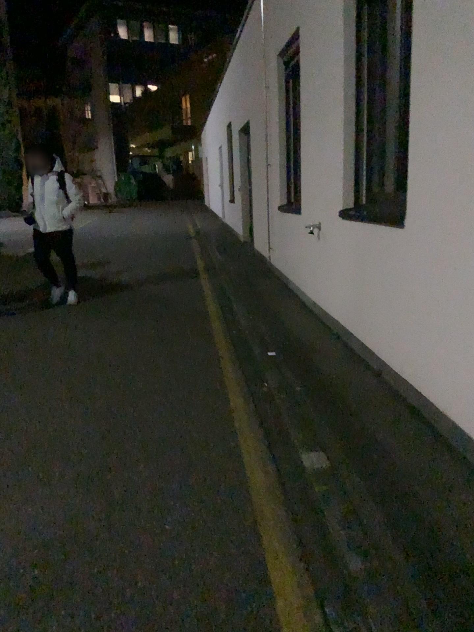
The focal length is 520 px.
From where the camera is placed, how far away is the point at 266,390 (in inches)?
135

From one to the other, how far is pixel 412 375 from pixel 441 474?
0.71m

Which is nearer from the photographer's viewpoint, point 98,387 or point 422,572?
point 422,572

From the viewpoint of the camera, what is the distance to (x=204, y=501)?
7.51 feet

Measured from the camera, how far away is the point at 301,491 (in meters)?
2.35

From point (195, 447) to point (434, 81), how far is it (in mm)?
2145

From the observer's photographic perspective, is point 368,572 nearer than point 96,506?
Yes

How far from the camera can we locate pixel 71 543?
203 cm

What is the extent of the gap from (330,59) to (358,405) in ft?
8.87

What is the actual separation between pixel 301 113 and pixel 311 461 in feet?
10.9

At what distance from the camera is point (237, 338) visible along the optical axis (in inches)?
175

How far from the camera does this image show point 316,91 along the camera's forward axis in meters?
4.37

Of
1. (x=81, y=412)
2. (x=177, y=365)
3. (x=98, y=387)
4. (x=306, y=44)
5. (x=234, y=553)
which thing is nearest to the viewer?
(x=234, y=553)

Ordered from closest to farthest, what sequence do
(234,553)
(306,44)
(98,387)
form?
(234,553), (98,387), (306,44)

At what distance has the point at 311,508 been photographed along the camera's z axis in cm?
222

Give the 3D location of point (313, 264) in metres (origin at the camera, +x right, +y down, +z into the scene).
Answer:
(0.72, -0.42, 4.86)

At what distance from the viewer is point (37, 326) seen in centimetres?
498

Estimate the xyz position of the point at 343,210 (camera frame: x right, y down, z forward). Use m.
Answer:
(0.81, -0.75, 3.97)

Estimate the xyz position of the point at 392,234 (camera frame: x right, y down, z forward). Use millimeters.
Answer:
(936, -446, 3139)

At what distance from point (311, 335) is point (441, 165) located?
2120 millimetres

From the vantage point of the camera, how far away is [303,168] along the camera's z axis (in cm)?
478

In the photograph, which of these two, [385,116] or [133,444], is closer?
[133,444]

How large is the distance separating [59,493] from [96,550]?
464 millimetres
